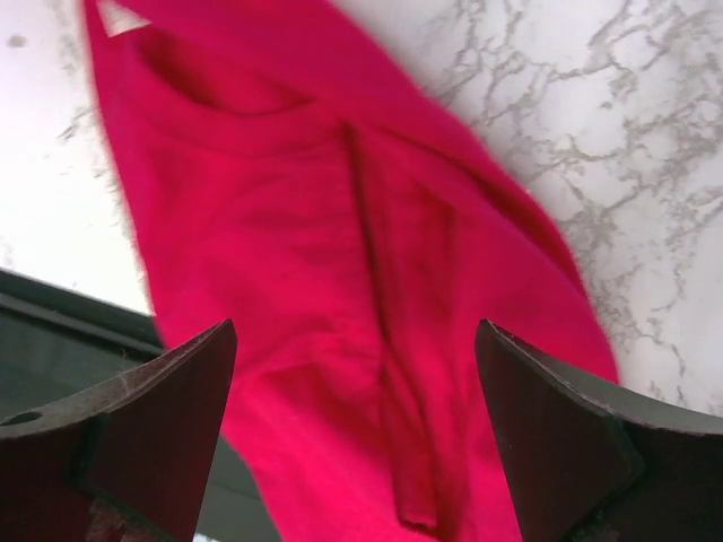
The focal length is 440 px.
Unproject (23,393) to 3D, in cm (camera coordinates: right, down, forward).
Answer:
(-23.8, 8.6, 30.8)

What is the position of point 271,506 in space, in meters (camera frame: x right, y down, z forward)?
(-0.053, 0.142, 0.265)

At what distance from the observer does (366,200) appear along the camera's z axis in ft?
0.720

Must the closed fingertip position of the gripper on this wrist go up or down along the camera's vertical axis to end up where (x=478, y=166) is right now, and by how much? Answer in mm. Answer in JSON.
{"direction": "up", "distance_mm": 66}

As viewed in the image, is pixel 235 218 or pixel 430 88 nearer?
pixel 430 88

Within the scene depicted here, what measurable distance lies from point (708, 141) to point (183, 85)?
0.793 feet

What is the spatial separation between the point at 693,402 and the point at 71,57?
369 millimetres

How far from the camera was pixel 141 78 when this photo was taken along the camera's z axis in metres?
0.216

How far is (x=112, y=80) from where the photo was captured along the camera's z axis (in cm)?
22.6

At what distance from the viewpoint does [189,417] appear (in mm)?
109

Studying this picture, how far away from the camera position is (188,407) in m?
0.109

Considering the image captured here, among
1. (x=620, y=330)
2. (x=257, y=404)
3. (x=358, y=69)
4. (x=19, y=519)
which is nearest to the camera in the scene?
(x=19, y=519)

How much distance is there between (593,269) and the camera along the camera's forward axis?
209 millimetres

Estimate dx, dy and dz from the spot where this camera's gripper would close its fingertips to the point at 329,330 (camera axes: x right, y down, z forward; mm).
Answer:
(-14, 10, 81)

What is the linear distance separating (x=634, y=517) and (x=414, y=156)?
0.162 m

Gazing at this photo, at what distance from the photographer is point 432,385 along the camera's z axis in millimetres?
228

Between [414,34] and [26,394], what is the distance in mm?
342

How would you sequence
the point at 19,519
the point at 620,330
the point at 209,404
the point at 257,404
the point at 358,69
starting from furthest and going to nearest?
the point at 257,404
the point at 620,330
the point at 358,69
the point at 209,404
the point at 19,519

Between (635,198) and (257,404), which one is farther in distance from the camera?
(257,404)

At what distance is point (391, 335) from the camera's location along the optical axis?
22.9 cm

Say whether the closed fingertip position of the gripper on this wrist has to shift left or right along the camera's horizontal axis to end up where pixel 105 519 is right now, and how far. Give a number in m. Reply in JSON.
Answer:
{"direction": "left", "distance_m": 0.041}

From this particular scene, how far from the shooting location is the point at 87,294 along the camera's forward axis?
10.89 inches

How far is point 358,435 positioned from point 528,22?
0.212 meters

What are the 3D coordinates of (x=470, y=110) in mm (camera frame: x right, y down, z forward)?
(51, -75, 203)

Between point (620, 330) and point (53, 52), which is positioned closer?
point (620, 330)

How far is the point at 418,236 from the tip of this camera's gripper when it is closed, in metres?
0.084

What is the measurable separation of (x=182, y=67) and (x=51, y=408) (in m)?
0.187
